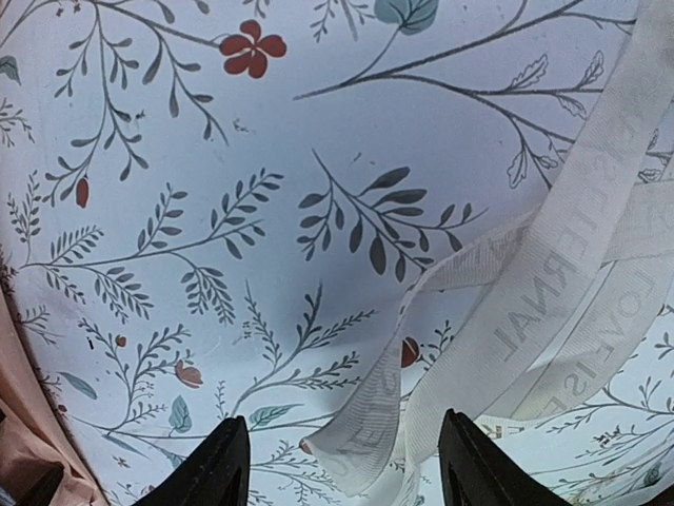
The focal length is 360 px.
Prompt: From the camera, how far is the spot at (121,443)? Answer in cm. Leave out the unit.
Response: 14.6

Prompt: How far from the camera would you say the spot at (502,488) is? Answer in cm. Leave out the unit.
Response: 5.5

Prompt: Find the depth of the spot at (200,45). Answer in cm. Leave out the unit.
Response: 9.0

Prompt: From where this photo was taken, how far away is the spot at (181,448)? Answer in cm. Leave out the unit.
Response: 13.9

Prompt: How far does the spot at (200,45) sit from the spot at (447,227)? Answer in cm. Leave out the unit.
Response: 9.1

